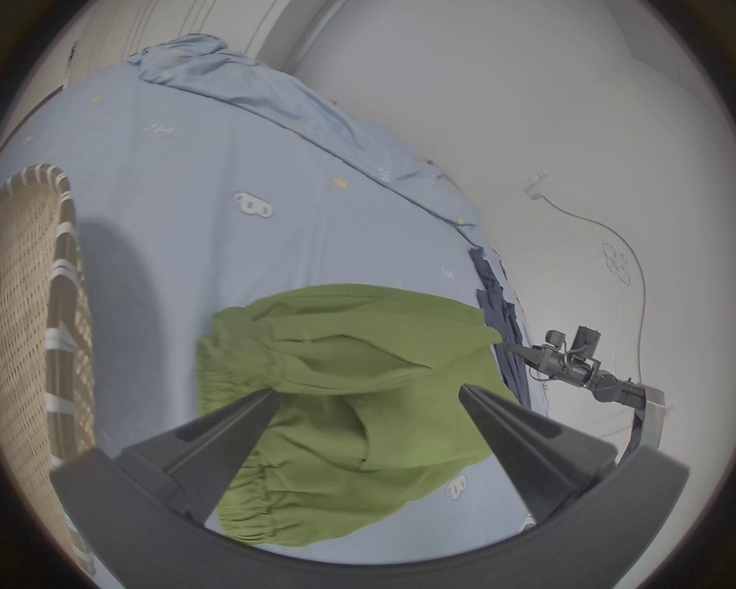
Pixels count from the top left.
Along the optical axis, the spot at x=529, y=228 lies beyond the spot at x=405, y=236 by 49.0cm.
Looking at the spot at x=378, y=148 and the spot at x=230, y=194, the one further back is the spot at x=378, y=148.
In terms of distance to the camera, between the spot at x=326, y=269 and the spot at x=244, y=279 the larger belongs to the spot at x=326, y=269.
From the lens, the spot at x=332, y=250 is about 25.0cm away.
